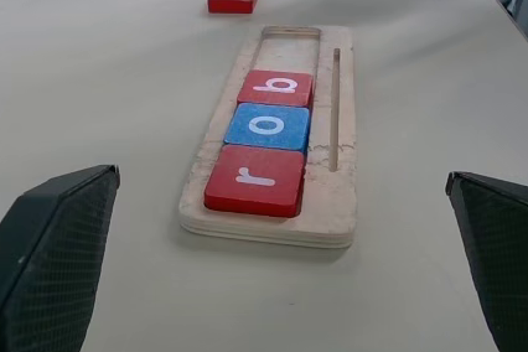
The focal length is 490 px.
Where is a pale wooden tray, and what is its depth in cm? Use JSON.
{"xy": [319, 50], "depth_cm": 25.1}
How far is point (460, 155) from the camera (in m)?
0.19
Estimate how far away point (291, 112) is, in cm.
19.3
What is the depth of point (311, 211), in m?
0.15
